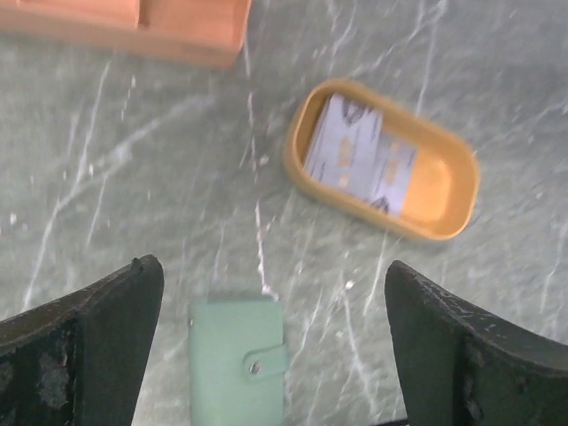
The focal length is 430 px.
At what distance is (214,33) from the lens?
1.264ft

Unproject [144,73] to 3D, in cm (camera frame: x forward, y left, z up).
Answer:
(36.8, 11.9, 11.9)

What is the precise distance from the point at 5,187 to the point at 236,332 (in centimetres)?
21.4

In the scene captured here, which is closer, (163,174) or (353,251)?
(163,174)

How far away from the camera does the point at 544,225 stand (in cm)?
49.3

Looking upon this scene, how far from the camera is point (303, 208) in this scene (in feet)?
1.316

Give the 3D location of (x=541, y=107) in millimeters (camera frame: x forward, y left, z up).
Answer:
(510, -312, 127)

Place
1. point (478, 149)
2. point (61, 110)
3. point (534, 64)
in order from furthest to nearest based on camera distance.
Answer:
1. point (534, 64)
2. point (478, 149)
3. point (61, 110)

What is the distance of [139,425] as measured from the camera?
1.113ft

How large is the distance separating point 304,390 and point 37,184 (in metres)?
0.282

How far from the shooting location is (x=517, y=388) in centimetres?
6.2

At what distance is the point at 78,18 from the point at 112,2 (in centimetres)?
3.7

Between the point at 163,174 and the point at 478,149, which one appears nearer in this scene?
the point at 163,174

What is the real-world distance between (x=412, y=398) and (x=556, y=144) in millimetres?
513

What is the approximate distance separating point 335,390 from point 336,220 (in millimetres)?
157

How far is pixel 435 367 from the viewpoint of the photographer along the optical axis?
97 millimetres

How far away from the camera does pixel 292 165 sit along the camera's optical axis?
0.367 m

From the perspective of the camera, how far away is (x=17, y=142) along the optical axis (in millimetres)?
333

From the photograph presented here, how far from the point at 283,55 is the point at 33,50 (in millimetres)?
212

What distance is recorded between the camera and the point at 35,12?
0.313 m

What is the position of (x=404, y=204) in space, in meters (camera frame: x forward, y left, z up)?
(0.429, -0.121, 0.009)

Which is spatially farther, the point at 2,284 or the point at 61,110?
the point at 61,110

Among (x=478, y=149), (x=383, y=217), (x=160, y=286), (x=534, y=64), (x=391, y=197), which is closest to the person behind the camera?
(x=160, y=286)
